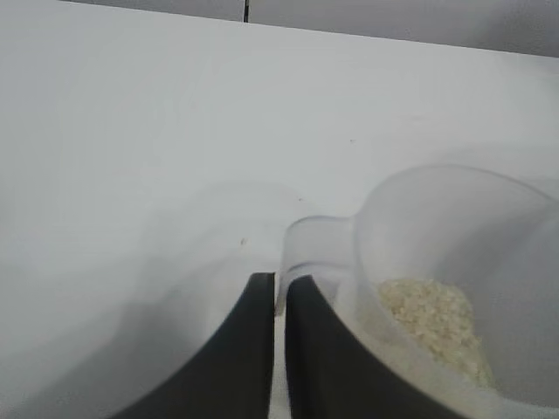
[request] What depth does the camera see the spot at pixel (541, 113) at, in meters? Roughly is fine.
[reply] 0.31 meters
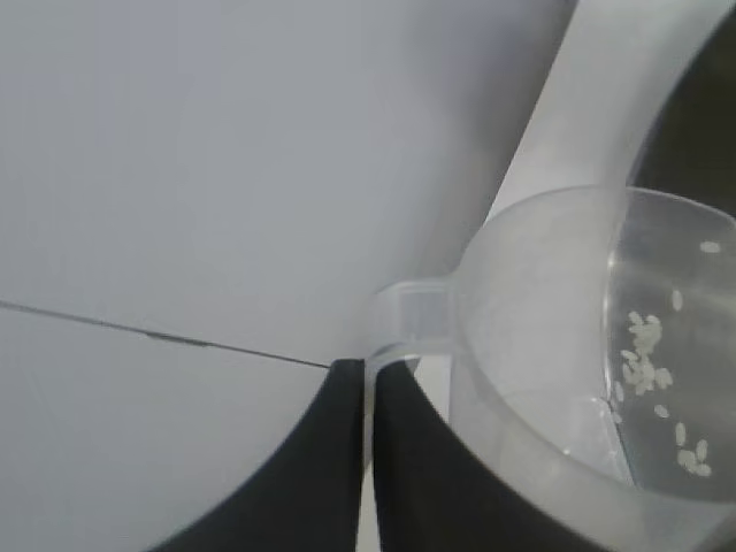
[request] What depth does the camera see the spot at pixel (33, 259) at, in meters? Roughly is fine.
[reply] 0.45 meters
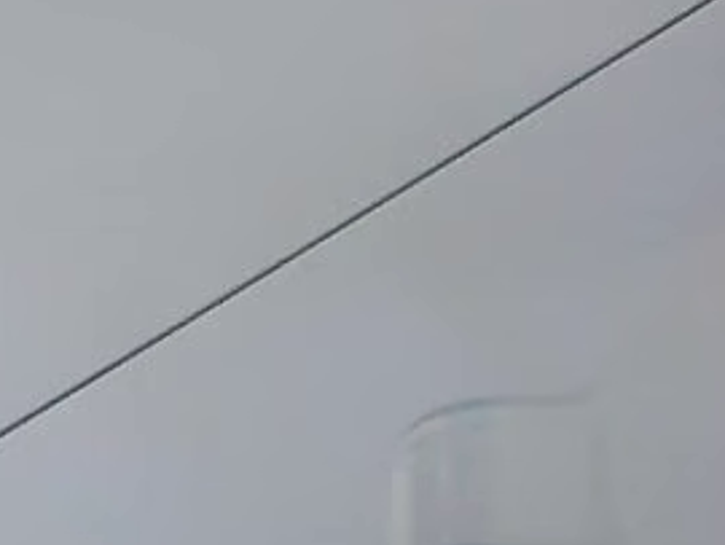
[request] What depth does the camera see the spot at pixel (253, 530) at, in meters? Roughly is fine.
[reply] 0.46 meters
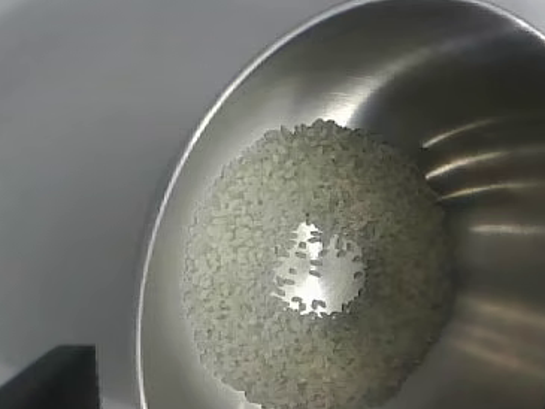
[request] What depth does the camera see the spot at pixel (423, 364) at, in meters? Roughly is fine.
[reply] 0.35 meters
